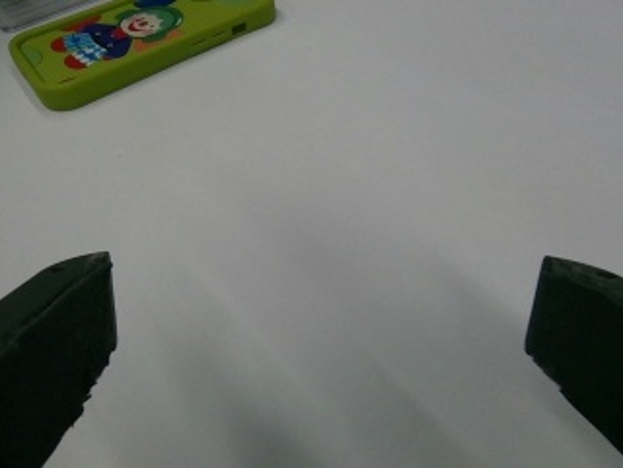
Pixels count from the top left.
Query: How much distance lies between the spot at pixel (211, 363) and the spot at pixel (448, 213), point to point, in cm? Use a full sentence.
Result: From the spot at pixel (211, 363) to the spot at pixel (448, 213) it is 10.7 cm.
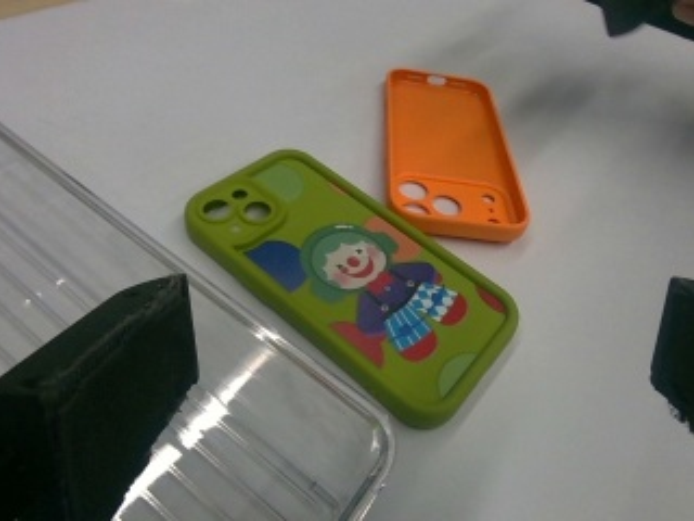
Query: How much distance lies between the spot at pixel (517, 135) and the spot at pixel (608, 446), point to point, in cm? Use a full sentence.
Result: From the spot at pixel (517, 135) to the spot at pixel (608, 446) it is 20.7 cm.
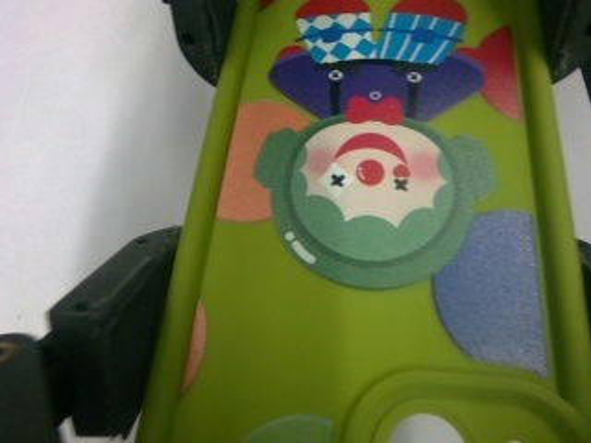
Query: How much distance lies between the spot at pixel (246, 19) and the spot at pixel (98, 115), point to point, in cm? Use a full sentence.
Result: From the spot at pixel (246, 19) to the spot at pixel (98, 115) it is 14.4 cm.
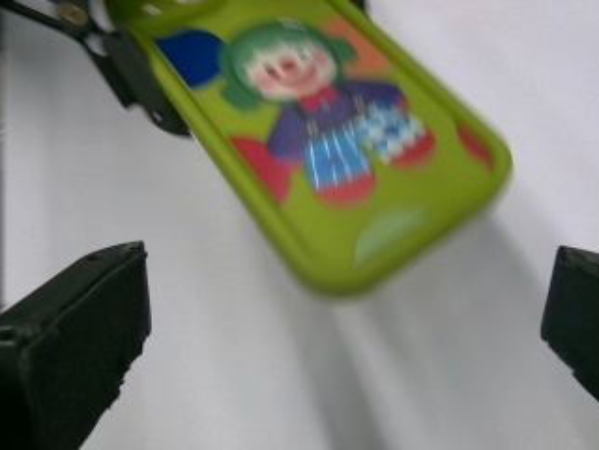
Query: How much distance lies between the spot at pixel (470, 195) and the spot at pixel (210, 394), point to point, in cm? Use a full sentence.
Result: From the spot at pixel (470, 195) to the spot at pixel (210, 394) it is 13.3 cm.
